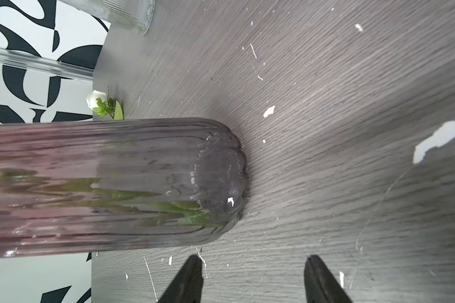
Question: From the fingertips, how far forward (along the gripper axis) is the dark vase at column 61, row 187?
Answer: 5 centimeters

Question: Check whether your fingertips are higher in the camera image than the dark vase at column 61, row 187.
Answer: no

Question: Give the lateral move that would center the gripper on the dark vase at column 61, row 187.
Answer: left 12 centimeters

